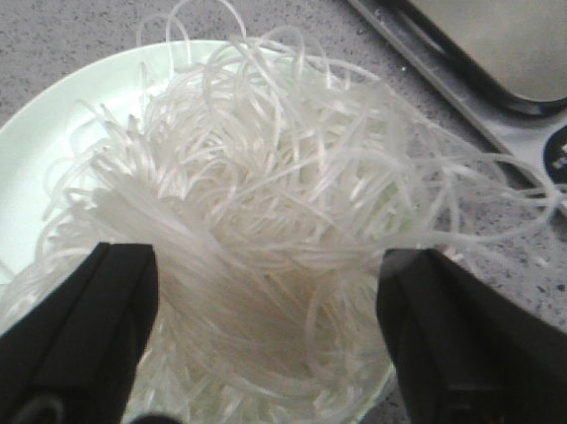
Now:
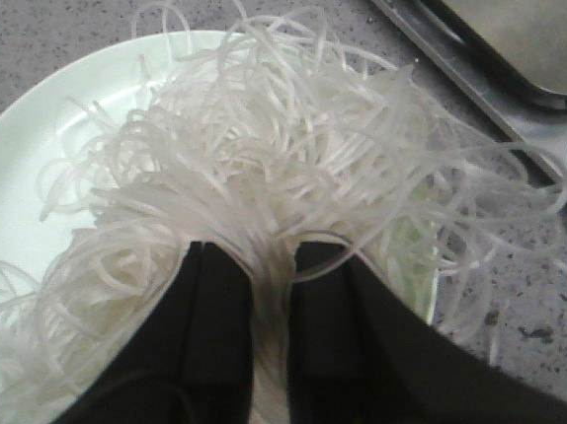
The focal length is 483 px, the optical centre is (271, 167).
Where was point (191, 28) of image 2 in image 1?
[191, 38]
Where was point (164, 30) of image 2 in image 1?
[167, 39]
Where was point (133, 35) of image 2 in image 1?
[138, 43]
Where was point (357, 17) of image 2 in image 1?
[348, 28]
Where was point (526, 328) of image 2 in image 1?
hidden
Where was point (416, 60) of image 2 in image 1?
[403, 69]
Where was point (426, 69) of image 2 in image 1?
[412, 77]
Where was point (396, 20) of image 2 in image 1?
[384, 32]
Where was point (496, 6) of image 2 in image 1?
[475, 19]
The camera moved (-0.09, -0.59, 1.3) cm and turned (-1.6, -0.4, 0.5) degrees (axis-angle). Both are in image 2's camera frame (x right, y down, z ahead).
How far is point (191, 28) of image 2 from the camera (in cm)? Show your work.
Match in image 1: (191, 38)
Lens distortion: small
With the camera's turn undone = (191, 38) rotated by (1.6, 0.4, -0.5) degrees = (193, 24)
Shift in y = 24 - 28 = -4 px, too small to triangulate
Depth by eye: about 24.5 cm
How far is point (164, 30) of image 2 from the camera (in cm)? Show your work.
Match in image 1: (167, 39)
Lens distortion: small
With the camera's turn undone = (167, 39) rotated by (1.6, 0.4, -0.5) degrees = (169, 26)
Shift in x = 169 - 164 = 5 px, too small to triangulate
Depth by eye: about 23.9 cm
